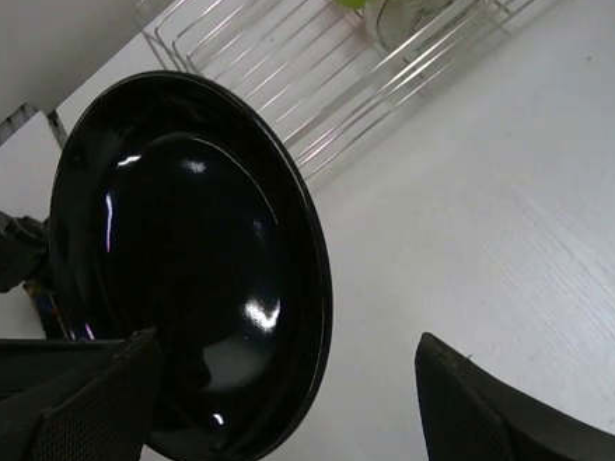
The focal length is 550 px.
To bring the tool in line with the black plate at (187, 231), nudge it left.
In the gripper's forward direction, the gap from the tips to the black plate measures 7.2 centimetres.
